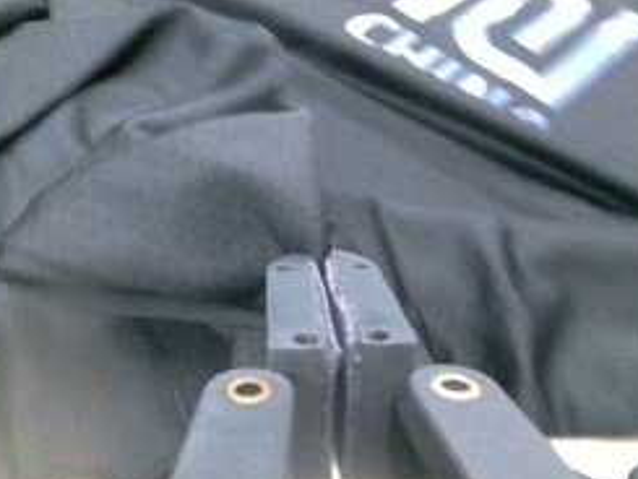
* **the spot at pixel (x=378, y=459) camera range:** 8.1 cm
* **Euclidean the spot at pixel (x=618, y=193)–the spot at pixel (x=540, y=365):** 6.5 cm
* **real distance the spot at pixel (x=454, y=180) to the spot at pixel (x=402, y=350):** 11.0 cm
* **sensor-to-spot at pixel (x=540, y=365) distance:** 14.2 cm
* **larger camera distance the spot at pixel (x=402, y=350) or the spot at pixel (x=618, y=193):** The spot at pixel (x=618, y=193)
